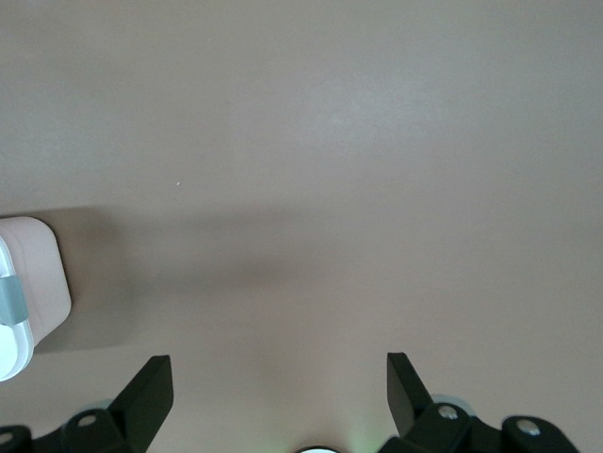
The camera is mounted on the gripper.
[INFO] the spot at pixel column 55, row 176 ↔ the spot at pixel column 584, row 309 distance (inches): 36.6
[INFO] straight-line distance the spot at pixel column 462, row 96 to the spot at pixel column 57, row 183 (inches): 26.4
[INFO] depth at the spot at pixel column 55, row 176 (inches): 23.6
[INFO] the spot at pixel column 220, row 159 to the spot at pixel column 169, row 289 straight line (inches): 9.6
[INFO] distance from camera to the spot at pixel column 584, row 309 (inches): 24.7
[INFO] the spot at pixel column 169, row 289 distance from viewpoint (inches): 25.1
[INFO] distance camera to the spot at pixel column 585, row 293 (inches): 24.5
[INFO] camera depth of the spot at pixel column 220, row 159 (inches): 23.2
